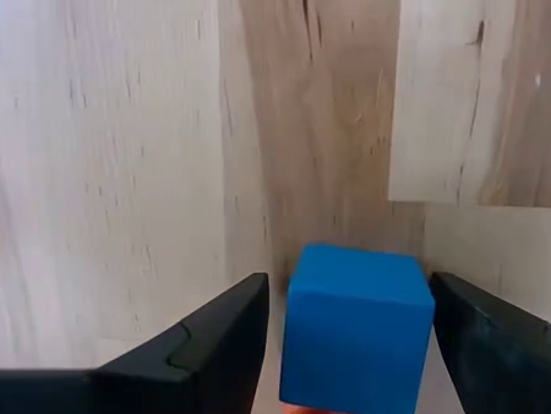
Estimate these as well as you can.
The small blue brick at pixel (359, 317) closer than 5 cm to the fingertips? yes
